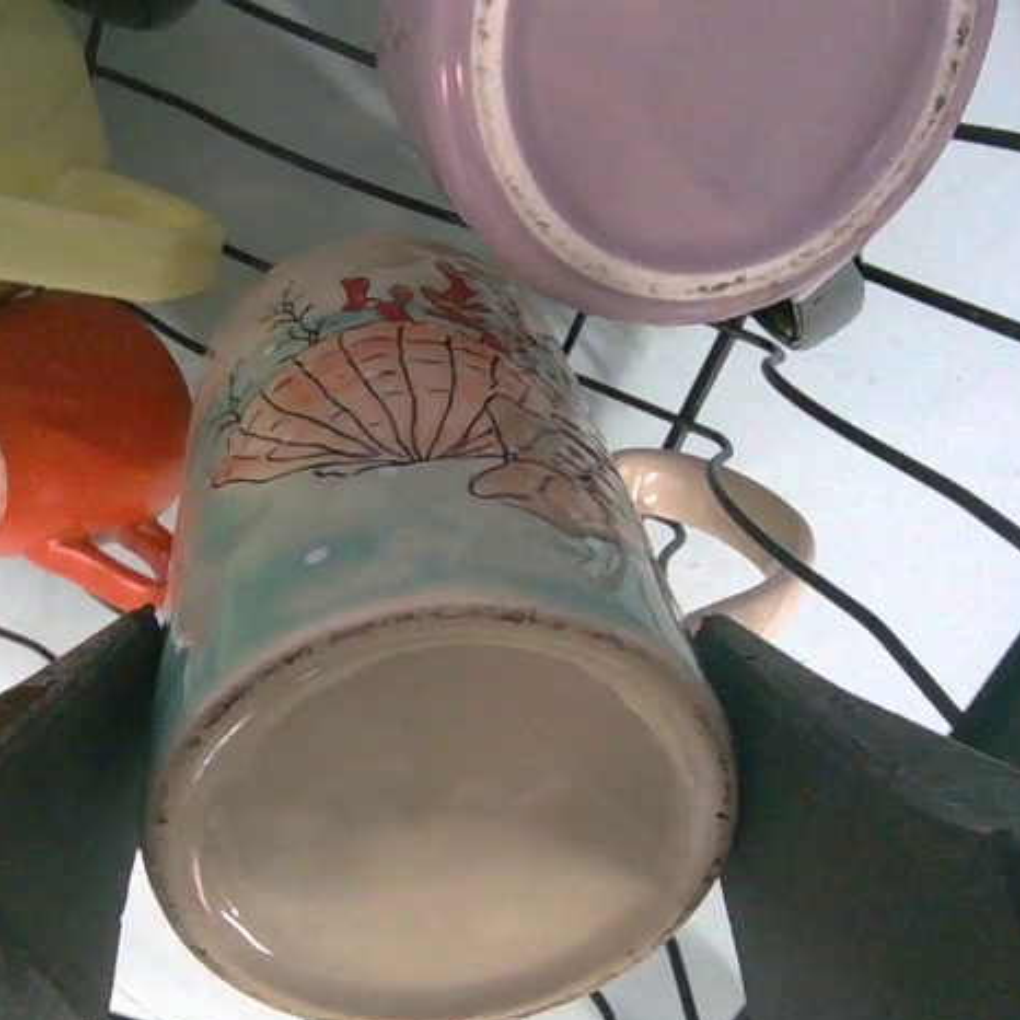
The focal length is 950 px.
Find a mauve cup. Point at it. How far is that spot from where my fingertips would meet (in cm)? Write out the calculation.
Where the fingertips would meet: pixel (429, 633), depth ≈ 14.9 cm
Mauve cup: pixel (679, 154), depth ≈ 13.6 cm
Ahead = object depth - fingertip depth = 13.6 - 14.9 = -1.3 cm
Right of the fingertips ≈ 3.6 cm
Down from the fingertips ≈ -7.1 cm
Straight-line distance = √(ahead² + right² + down²) = √((-1.3)² + 3.6² + (-7.1)²) = 8.1 cm
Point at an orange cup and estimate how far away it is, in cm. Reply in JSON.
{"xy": [22, 432], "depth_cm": 19.3}
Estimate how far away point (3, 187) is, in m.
0.176
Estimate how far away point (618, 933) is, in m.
0.119
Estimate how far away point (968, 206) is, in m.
0.240
